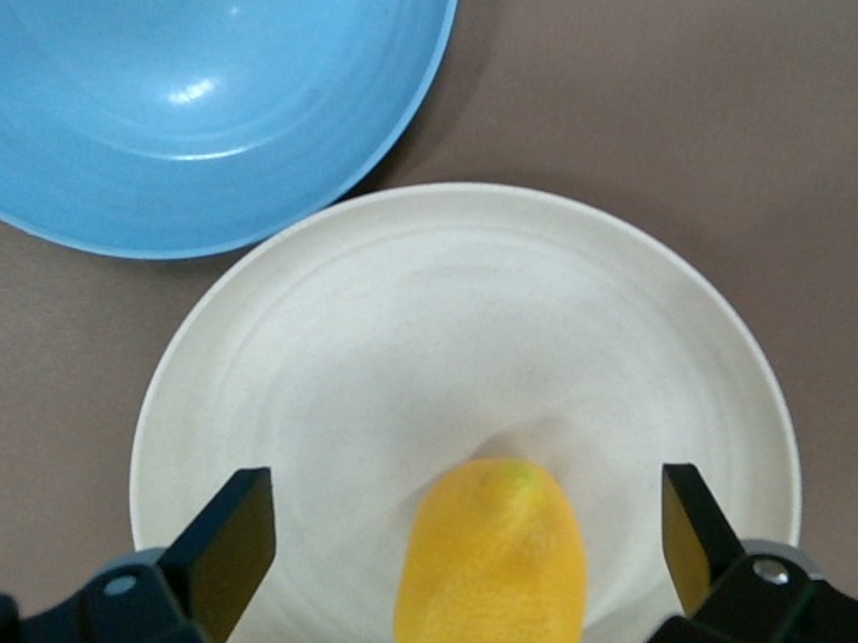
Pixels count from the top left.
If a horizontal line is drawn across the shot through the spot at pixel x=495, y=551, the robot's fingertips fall above it.
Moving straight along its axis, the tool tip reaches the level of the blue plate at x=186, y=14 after 0.068 m.
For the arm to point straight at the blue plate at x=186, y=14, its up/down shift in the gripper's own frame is 0.126 m up.
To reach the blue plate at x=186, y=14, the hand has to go left.
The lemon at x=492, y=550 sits 0.184 m from the camera.
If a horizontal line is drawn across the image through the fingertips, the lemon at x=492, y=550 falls below it.
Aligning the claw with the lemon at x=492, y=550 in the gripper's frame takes 0.006 m right and 0.030 m down.
